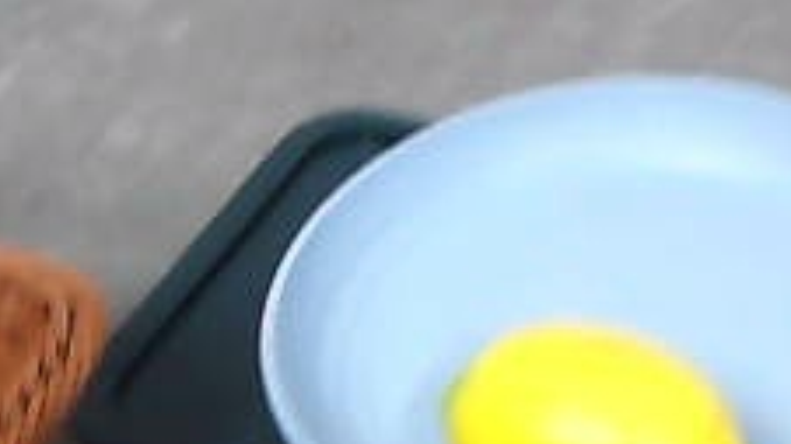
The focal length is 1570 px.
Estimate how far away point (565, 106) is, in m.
0.490
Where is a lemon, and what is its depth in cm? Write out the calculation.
Pixel: (575, 421)
Edges: (449, 432), (739, 439)
Apparent span = √((739 - 449)² + (439 - 432)²) = 290 px
Physical span ≈ 6.8 cm
Depth = focal length × physical span / apparent span = 1570 × 6.8 / 290 = 36.8 cm
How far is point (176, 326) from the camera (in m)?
0.468
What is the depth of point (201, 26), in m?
0.599
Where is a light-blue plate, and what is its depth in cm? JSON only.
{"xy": [740, 222], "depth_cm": 47.1}
